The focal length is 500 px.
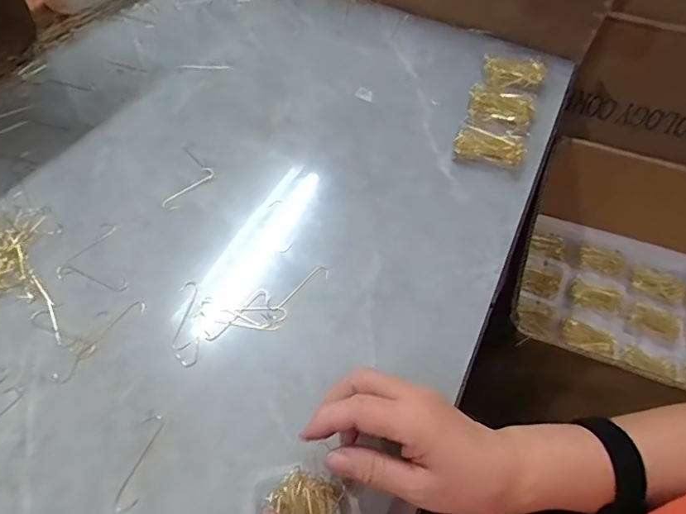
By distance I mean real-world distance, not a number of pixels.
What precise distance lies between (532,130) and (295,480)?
457 mm

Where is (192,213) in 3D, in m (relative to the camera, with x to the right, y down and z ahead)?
(-0.146, -0.042, 0.483)

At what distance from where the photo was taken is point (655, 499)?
12.61 inches

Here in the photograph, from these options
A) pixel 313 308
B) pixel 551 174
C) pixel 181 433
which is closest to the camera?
pixel 181 433

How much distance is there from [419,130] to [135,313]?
1.212 ft

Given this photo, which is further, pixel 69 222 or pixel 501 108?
pixel 501 108

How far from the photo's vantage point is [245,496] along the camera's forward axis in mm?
339

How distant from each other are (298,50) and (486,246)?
1.216ft

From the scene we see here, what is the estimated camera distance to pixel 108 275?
434 millimetres

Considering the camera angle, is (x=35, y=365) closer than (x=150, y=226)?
Yes

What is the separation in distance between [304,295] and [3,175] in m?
0.334

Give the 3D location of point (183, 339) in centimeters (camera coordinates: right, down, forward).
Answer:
(-12.8, 6.6, 39.9)

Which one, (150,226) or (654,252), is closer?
(150,226)

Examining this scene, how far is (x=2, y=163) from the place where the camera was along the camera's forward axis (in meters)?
0.507

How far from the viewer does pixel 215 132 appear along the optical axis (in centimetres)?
55.1

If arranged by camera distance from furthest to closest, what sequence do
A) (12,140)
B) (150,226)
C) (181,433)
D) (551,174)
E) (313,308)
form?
(551,174)
(12,140)
(150,226)
(313,308)
(181,433)

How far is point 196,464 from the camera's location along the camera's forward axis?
1.146 feet

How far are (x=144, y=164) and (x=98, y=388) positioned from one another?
244 mm

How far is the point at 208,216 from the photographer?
1.578 feet

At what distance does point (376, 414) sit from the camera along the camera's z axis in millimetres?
300

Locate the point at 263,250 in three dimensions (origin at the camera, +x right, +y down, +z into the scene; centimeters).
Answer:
(-7.3, -0.6, 45.6)

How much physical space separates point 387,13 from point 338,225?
0.414 metres

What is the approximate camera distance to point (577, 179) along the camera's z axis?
727 millimetres
